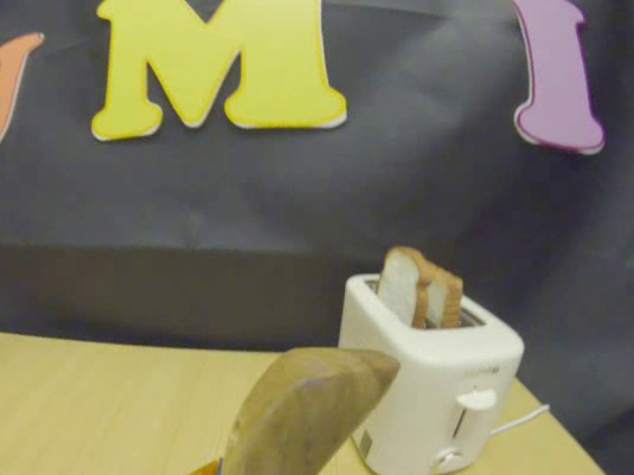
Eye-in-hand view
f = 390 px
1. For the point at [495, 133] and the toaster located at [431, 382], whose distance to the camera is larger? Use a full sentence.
Between the point at [495, 133] and the toaster located at [431, 382], the greater distance from the camera belongs to the point at [495, 133].
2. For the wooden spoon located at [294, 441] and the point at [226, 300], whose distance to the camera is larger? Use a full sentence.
Between the wooden spoon located at [294, 441] and the point at [226, 300], the greater distance from the camera belongs to the point at [226, 300].
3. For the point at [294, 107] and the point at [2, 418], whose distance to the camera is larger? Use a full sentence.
Between the point at [294, 107] and the point at [2, 418], the greater distance from the camera belongs to the point at [294, 107].
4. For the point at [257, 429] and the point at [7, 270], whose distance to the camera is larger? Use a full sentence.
Between the point at [257, 429] and the point at [7, 270], the greater distance from the camera belongs to the point at [7, 270].
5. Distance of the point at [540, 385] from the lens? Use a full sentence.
The z-distance from the camera to the point at [540, 385] is 530 mm.
